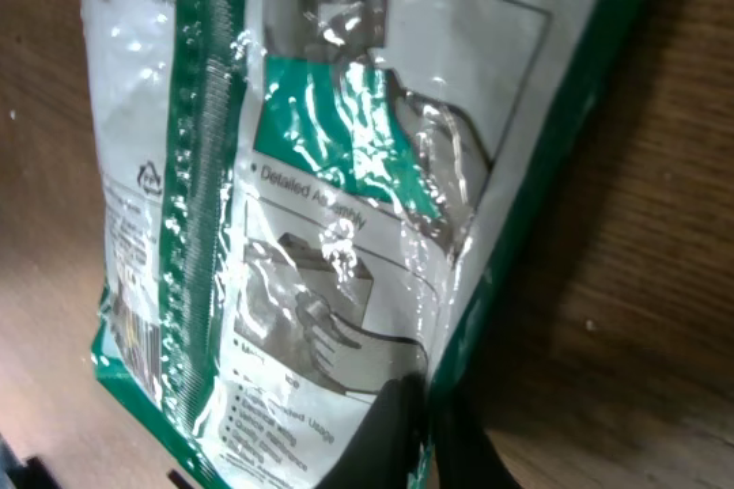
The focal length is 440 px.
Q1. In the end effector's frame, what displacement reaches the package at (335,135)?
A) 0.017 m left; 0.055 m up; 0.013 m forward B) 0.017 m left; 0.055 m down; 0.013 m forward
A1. A

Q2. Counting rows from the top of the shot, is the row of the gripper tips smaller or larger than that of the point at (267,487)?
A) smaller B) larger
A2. A

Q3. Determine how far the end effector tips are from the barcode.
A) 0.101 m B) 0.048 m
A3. A

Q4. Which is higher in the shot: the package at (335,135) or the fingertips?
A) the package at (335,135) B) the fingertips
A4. A

